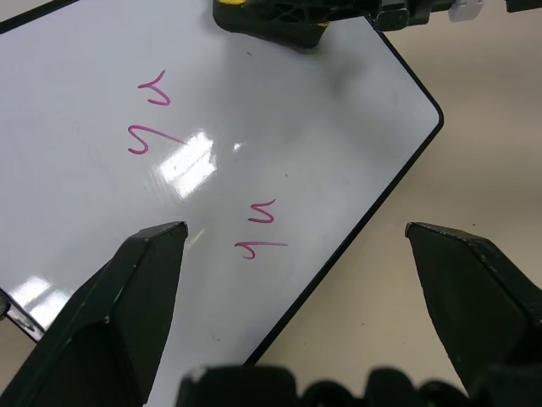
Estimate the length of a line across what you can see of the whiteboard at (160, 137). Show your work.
Actual size ≈ 19.2 cm
Opposite edges: (21, 27), (326, 269)
Apparent size = √((326 − 21)² + (269 − 27)²) = 389 px
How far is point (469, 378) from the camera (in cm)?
7.2
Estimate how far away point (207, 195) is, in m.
0.169
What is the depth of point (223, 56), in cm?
19.2
